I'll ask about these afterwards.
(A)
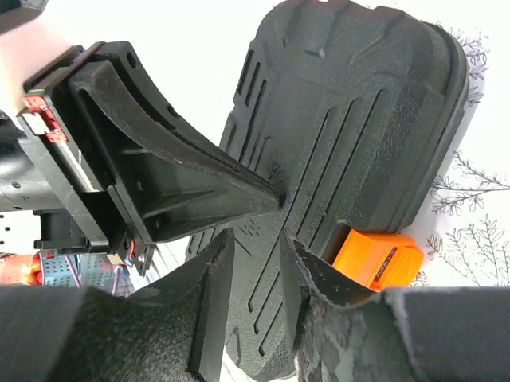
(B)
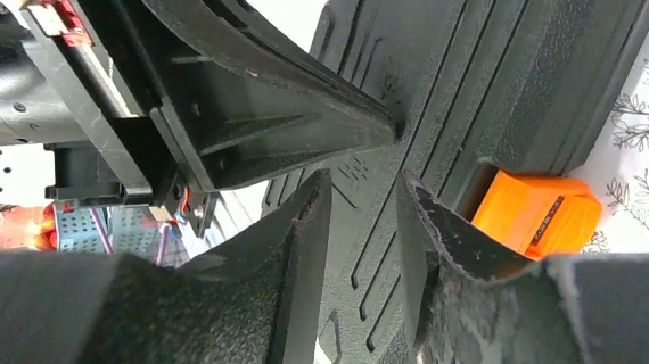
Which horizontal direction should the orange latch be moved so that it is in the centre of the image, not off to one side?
Left.

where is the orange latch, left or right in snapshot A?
Right.

